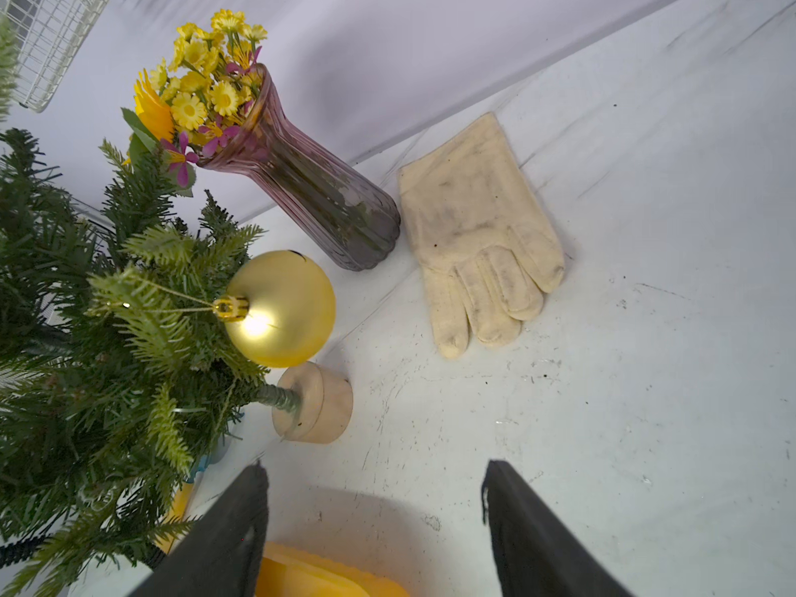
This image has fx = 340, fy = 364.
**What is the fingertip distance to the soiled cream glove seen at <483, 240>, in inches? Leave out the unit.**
11

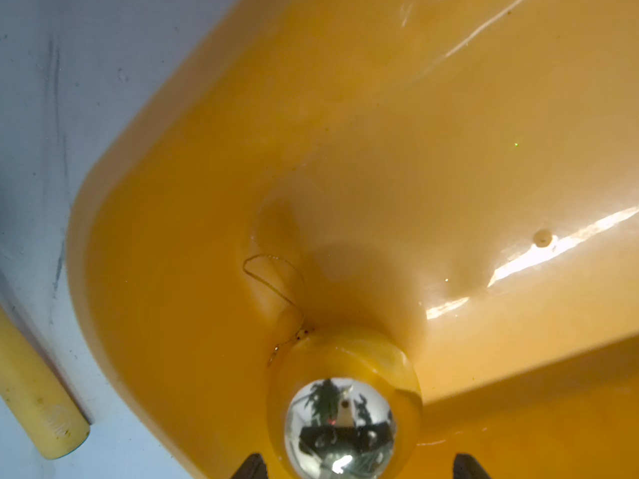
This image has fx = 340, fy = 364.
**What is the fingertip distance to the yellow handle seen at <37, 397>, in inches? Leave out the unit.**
8

